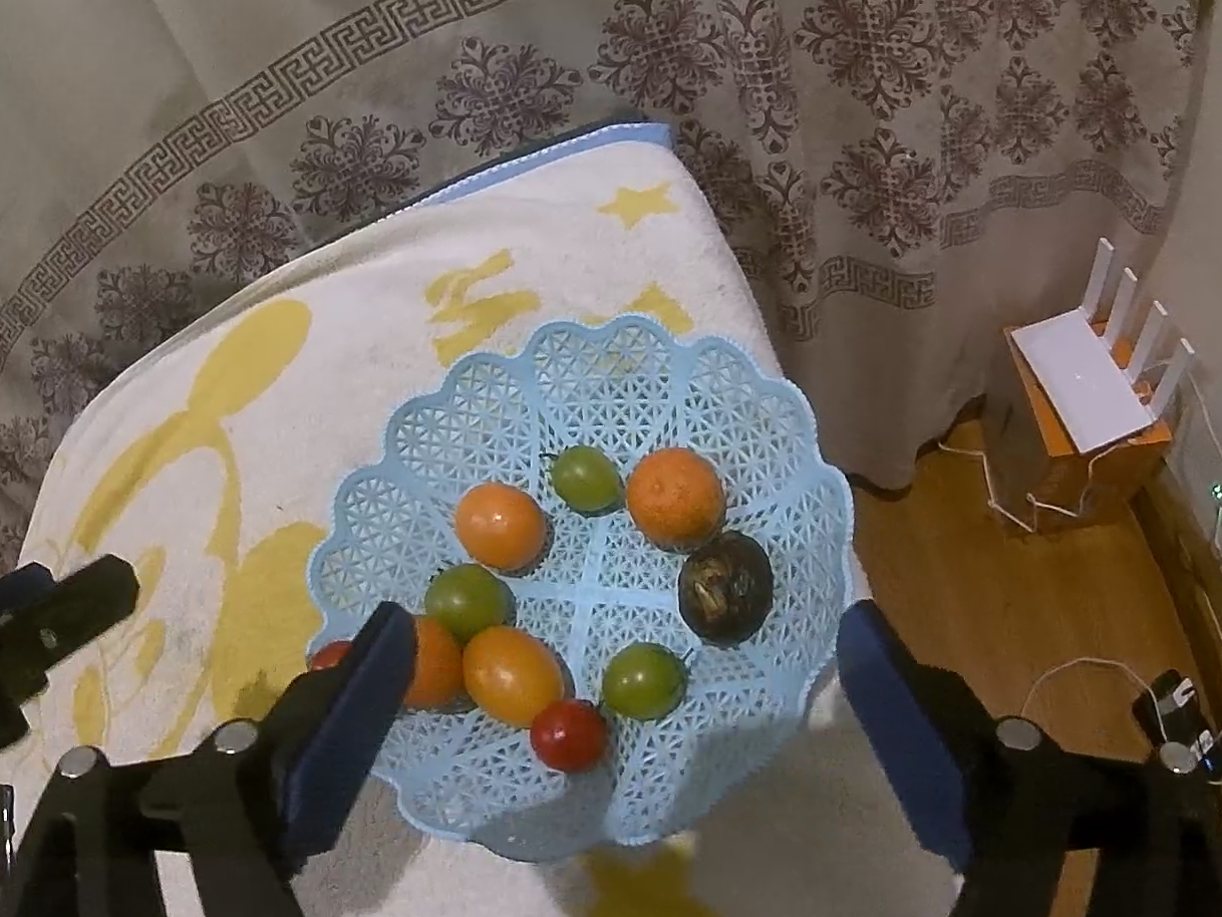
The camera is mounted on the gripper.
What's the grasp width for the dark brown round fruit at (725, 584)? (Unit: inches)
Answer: 1.3 inches
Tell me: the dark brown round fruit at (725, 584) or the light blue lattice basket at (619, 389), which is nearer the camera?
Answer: the dark brown round fruit
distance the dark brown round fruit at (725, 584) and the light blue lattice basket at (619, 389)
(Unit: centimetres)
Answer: 10.7 centimetres
